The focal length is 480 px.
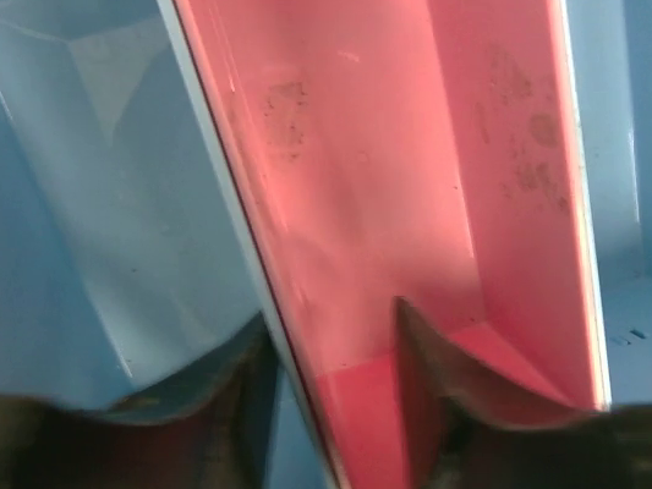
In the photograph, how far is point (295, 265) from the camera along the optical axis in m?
0.172

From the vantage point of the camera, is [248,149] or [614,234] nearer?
[248,149]

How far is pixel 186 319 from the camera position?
0.586 ft

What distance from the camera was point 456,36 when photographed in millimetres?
133

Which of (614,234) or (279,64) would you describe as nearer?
(279,64)

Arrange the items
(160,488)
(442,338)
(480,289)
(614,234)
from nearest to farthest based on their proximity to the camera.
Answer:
(160,488)
(442,338)
(480,289)
(614,234)

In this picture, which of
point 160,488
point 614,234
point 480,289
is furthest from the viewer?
point 614,234

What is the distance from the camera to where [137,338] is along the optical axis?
0.177 m

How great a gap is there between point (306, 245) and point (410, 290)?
0.040 meters

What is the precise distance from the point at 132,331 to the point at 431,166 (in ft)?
0.399

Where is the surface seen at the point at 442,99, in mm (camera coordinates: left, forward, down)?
(-37, 153, -47)

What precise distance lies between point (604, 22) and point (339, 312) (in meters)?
0.142

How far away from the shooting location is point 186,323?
0.179 m

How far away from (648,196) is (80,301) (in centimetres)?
21.7

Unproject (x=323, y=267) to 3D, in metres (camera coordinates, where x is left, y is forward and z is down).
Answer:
(0.001, 0.174, 0.008)

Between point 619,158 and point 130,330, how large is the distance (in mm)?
198

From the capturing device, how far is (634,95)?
0.580ft

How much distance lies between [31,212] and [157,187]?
4.2cm

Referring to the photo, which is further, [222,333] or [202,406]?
[222,333]

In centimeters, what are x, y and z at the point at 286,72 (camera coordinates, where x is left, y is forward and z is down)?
(1.2, 15.4, -5.5)

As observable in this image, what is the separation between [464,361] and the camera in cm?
9.4

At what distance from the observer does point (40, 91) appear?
153 mm

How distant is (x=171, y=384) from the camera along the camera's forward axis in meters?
0.085
